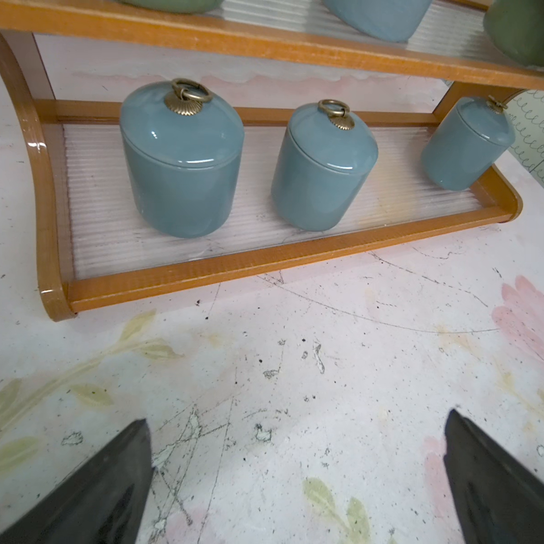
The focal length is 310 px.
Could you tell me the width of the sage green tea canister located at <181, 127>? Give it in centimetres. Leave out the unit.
7.2
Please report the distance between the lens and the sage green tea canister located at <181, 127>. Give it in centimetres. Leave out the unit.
18.1
